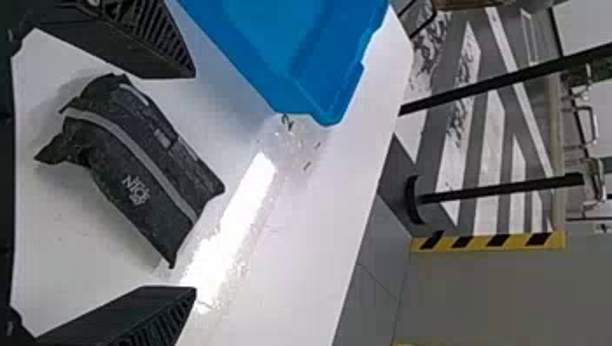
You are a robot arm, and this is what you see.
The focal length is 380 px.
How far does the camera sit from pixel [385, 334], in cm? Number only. 184.6
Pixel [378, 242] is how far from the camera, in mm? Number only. 1918
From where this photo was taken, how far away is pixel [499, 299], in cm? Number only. 166.7
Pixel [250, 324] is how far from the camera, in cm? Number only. 36.3
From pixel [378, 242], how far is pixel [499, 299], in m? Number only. 0.616
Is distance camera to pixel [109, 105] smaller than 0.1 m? Nope
